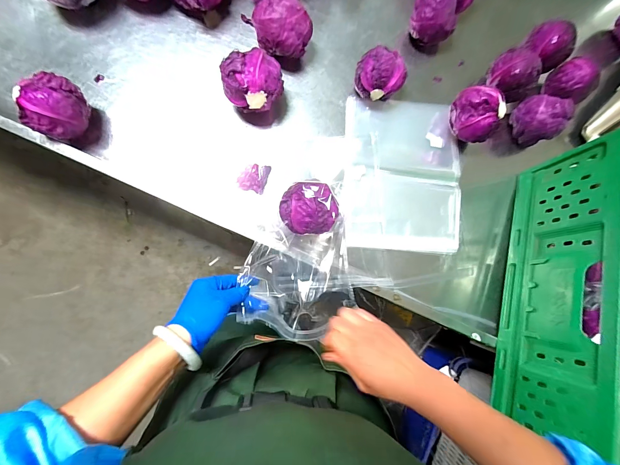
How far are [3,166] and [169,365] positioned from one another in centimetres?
143.1

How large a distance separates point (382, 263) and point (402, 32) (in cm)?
53.7

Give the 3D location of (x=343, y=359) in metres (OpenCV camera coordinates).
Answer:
(0.041, 0.154, 0.353)

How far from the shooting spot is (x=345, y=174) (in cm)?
62.7

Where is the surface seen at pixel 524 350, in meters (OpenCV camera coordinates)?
(0.403, 0.221, 0.546)

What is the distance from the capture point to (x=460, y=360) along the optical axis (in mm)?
1111

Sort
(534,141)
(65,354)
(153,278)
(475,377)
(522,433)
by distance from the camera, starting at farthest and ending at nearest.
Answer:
(153,278), (475,377), (65,354), (534,141), (522,433)

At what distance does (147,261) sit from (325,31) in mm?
1157

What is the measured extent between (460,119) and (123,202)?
4.297 ft

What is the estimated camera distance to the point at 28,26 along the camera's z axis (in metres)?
0.565

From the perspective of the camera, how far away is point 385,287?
1.939 feet

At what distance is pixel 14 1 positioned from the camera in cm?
56.6

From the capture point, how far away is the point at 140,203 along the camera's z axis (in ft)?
4.192

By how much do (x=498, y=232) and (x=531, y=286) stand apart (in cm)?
16.6

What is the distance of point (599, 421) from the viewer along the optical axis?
40.2 cm

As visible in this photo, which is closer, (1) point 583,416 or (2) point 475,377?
(1) point 583,416

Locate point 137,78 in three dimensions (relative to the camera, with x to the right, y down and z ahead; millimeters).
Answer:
(-359, -321, 603)

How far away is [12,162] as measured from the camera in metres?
1.174

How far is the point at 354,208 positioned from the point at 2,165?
4.777 feet

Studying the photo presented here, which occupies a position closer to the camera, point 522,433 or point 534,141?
point 522,433

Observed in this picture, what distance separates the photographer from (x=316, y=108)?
63.2cm

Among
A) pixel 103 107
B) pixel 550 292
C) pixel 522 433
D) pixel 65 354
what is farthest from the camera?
pixel 65 354
